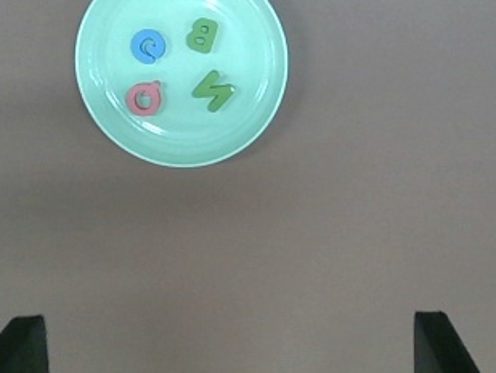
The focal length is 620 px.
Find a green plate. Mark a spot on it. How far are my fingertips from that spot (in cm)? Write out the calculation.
Where the fingertips would meet: at (230, 324), depth ≈ 16.4 cm
Green plate: at (180, 45), depth ≈ 59.5 cm
Ahead = object depth - fingertip depth = 59.5 - 16.4 = 43.1 cm
Right of the fingertips ≈ -7.6 cm
Down from the fingertips ≈ -10.9 cm
Straight-line distance = √(ahead² + right² + down²) = √(43.1² + (-7.6)² + (-10.9)²) = 45.1 cm
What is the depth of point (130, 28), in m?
0.590
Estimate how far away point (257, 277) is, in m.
0.636
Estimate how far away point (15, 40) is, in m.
0.600
